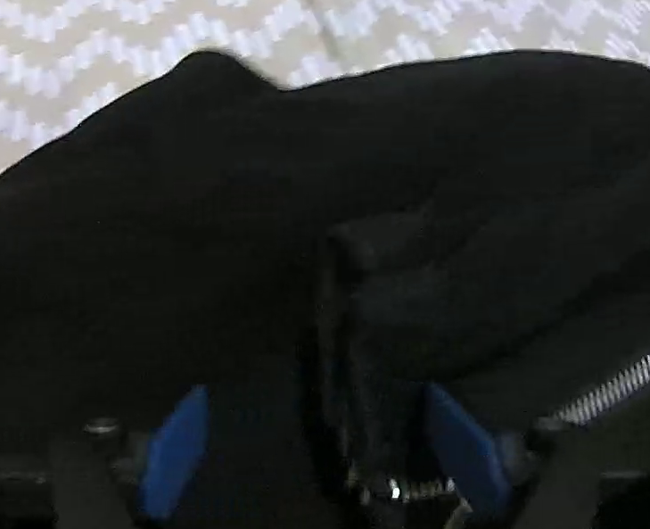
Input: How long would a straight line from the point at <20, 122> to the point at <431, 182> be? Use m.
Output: 0.142 metres
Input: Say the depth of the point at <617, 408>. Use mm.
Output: 163 millimetres
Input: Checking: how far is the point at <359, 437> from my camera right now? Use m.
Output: 0.143 metres
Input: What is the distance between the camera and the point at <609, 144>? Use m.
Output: 0.214 metres
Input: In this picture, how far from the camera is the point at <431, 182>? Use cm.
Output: 18.7 centimetres
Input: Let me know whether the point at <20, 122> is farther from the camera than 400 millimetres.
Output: No
